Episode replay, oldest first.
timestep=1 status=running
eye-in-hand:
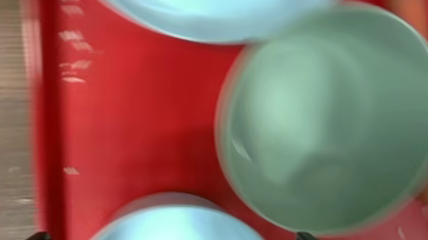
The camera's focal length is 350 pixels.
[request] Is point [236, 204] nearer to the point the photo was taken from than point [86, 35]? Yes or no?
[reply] no
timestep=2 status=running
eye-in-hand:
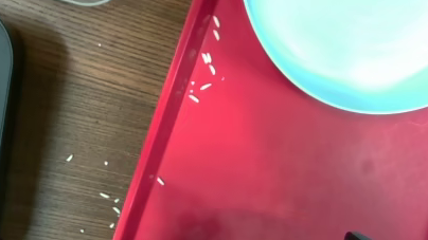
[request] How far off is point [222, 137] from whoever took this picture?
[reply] 218 millimeters
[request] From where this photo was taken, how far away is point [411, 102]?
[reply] 226 millimeters
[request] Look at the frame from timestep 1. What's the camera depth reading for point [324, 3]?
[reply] 202 millimeters
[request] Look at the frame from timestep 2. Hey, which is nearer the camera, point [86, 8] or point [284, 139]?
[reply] point [86, 8]
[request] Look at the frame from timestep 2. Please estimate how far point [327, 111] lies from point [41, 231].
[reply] 200 millimeters
